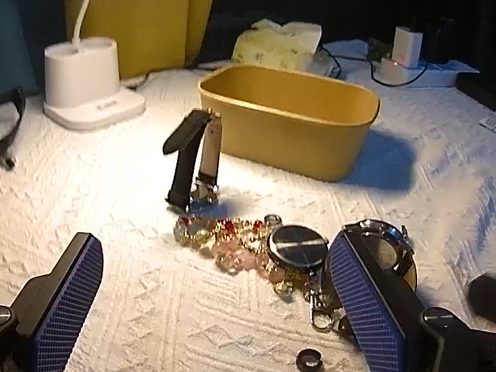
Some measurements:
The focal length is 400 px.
1. If the image were mirrored left to right before planning, on which side, left or right, would the white desk lamp appear?
right
2. Would a small pan to the left move the white desk lamp closer to the edge of the picture?
no
